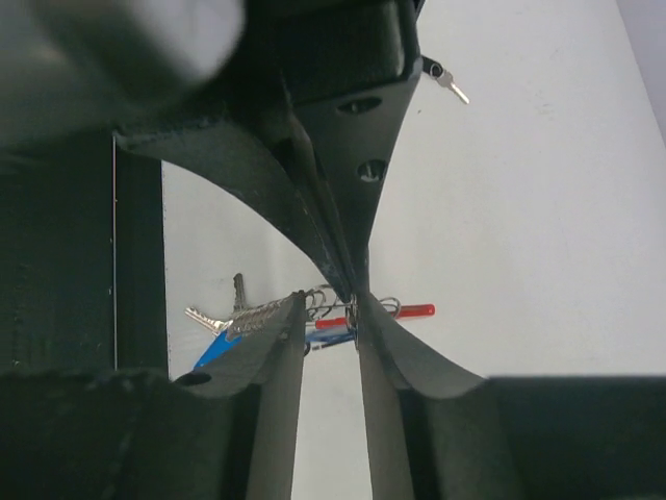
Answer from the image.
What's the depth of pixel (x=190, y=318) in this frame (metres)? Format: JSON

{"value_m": 0.322}

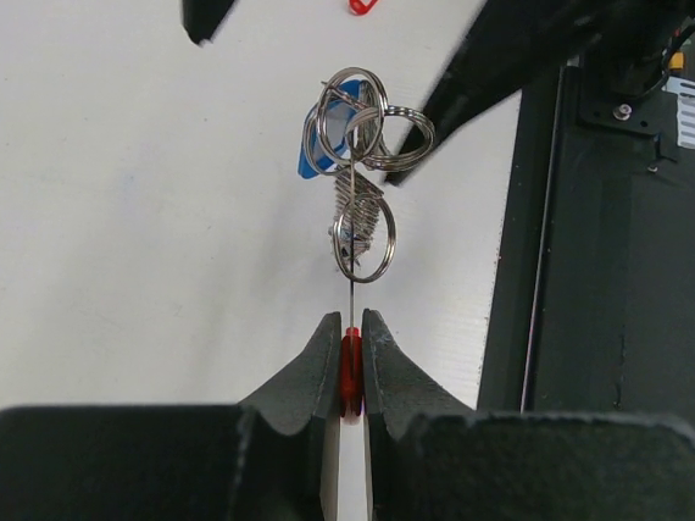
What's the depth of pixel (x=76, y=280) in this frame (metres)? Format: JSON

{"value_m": 0.360}

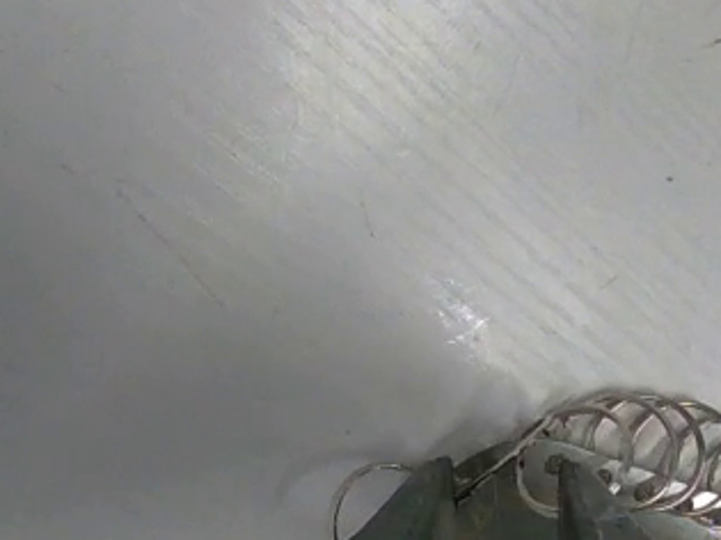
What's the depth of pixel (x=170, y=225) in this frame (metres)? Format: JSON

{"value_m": 0.146}

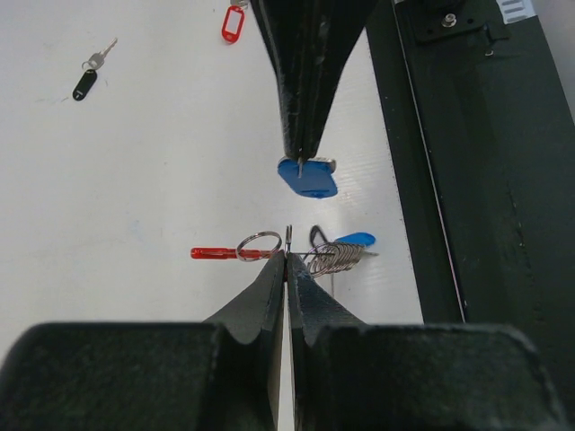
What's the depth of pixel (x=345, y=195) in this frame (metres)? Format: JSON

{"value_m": 0.366}

